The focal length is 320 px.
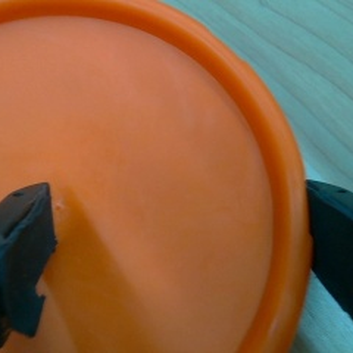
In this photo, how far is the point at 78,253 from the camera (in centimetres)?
8.8

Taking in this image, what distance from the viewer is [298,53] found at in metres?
0.132

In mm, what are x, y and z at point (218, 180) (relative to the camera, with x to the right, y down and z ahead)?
(12, 1, 96)

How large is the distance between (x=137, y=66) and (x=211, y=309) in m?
0.082

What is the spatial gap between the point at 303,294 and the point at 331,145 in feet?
0.192

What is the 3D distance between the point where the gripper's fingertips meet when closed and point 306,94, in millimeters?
65

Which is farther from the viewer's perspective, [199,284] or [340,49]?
[340,49]

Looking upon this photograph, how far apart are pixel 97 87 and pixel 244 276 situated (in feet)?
0.252

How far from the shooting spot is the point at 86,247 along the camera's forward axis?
0.089 meters

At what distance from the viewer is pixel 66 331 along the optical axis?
8.1 cm

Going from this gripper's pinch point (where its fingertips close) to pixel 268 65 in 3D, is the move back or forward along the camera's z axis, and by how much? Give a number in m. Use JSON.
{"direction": "forward", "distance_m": 0.018}

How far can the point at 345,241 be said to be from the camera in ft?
0.247

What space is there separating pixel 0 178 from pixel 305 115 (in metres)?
0.108

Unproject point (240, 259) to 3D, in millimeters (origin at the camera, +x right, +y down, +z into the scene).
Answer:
(17, 23, 89)

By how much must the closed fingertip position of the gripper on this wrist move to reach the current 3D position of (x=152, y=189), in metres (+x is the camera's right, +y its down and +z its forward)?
(-0.005, -0.003, -0.018)

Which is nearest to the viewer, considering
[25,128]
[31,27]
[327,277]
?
[327,277]

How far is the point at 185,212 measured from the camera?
3.65 inches

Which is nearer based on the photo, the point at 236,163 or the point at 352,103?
the point at 236,163

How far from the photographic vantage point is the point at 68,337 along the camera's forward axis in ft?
0.266

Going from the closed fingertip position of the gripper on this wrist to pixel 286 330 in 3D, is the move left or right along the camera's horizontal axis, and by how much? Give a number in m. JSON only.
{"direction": "right", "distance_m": 0.029}

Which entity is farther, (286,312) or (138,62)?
(138,62)

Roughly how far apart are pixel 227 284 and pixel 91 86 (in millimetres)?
78

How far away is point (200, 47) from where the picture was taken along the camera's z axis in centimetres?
10.9

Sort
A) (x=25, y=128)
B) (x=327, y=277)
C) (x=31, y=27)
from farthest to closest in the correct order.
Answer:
(x=31, y=27)
(x=25, y=128)
(x=327, y=277)

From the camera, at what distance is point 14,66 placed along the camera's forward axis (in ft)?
0.375

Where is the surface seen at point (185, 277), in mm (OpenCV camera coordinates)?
(2, 27, 87)

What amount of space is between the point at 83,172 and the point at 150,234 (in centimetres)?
2.8
